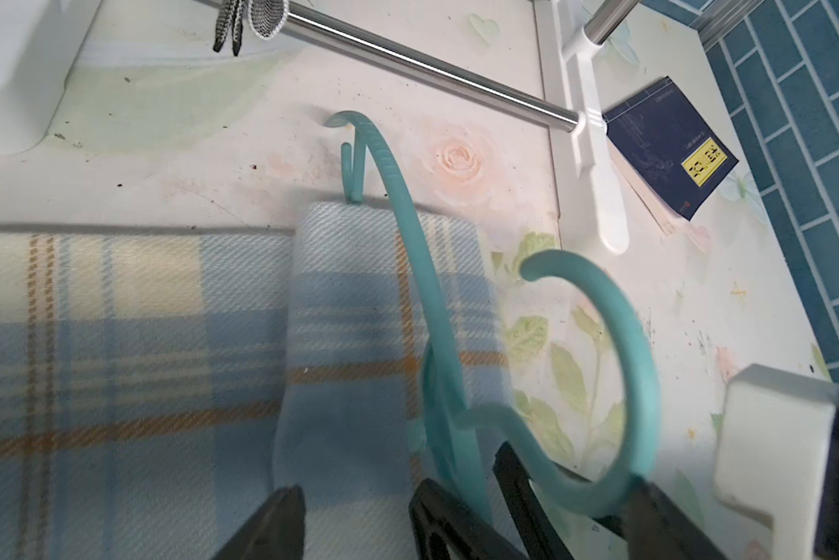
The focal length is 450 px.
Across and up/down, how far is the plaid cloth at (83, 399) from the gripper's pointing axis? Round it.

6 inches left, then 2 inches down.

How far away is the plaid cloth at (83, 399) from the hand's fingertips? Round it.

7 inches.

